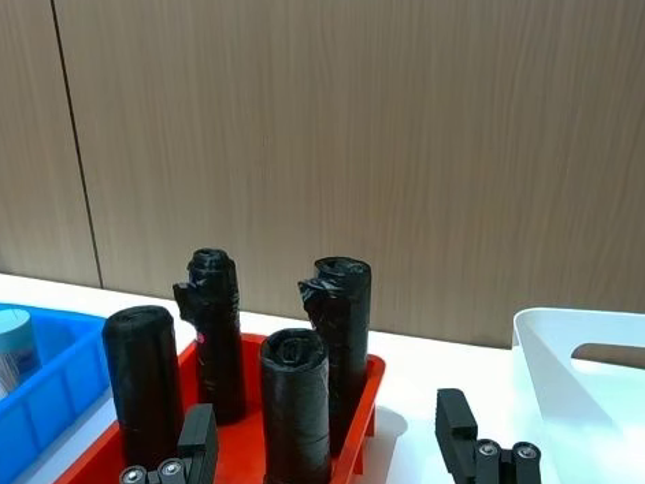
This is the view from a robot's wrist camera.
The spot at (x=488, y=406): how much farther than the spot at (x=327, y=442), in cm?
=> About 18.5 cm
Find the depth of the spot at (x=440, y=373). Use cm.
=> About 57.3 cm
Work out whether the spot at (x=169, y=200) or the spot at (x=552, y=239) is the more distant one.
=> The spot at (x=169, y=200)
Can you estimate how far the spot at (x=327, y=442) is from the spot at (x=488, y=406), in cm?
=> About 24.5 cm
